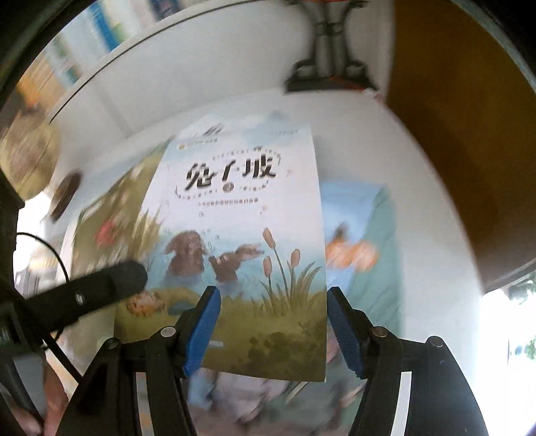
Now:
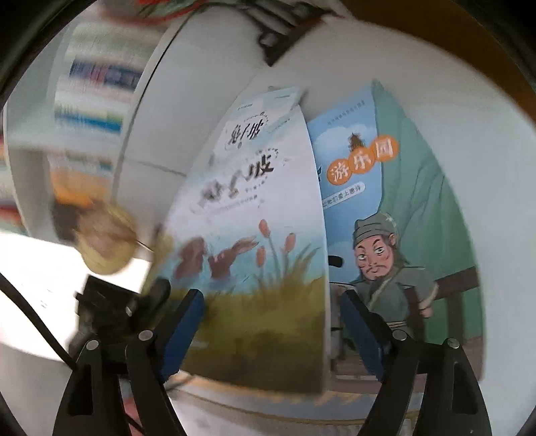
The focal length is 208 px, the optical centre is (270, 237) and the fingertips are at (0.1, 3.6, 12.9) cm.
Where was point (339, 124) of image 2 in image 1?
[335, 204]
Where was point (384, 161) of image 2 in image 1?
[360, 267]
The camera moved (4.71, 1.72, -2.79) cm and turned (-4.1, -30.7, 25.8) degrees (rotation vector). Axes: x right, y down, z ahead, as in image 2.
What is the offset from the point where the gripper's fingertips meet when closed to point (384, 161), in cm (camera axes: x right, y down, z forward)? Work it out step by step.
Same point in image 1: (360, 267)
Lens distortion: large, but it has little effect on this depth
Without the rotation = (360, 267) rotated by (4.1, 30.7, -25.8) degrees = (556, 164)
Disparity in x = 556 - 384 = 172 px
Pixels from centre = 556 - 270 = 286 px
Depth = (focal length * move right - pixels from centre * move ahead) / disparity = (208 * 4.71 - 286 * (-2.79)) / 172 = (979.68 - (-797.94)) / 172 = 1777.62 / 172 = 10.3 cm
Right of the camera ~ 6.7 cm
Down from the camera ~ -4.5 cm
From the fingertips = (right, down, depth) - fingertips = (6.7, -4.5, 10.3) - (0.1, 3.6, 12.9) = (6.6, -8.1, -2.6) cm
Between the fingers? no
